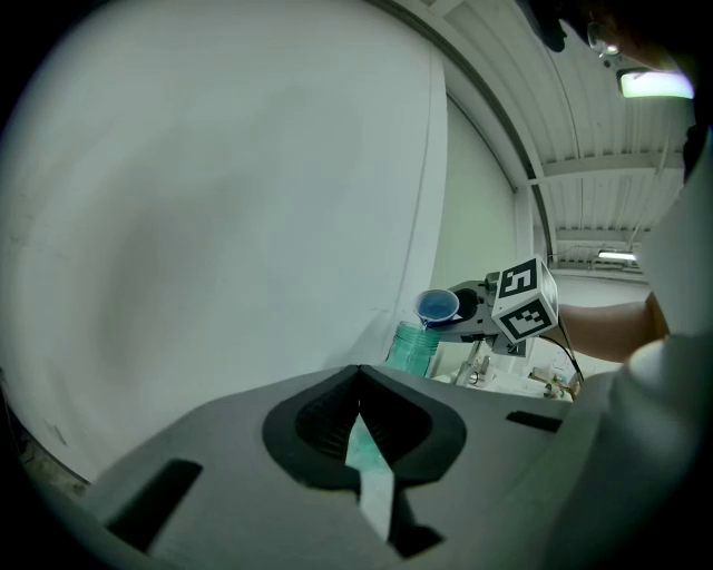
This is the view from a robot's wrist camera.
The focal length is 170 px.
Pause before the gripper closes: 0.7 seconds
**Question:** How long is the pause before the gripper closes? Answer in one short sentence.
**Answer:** The gripper pauses for 0.7 seconds before closing.

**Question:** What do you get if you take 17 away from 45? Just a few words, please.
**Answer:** 28

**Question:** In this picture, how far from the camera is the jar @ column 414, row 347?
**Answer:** About 206 mm from the camera.

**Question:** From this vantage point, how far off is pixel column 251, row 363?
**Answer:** It's roughly 224 mm from the lens.

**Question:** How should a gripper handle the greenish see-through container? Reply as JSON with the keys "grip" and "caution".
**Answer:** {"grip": "hold it gently around the sides", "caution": "keep it upright and avoid squeezing hard"}

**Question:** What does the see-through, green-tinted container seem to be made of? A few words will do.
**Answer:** Clear plastic or glass

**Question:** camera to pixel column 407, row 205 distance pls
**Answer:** It's roughly 344 mm from the lens.

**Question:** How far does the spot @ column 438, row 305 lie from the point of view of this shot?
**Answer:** The spot @ column 438, row 305 sits about 276 mm away.

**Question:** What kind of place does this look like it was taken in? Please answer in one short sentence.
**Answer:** It looks like an indoor workshop or warehouse with pale walls and a ribbed ceiling.

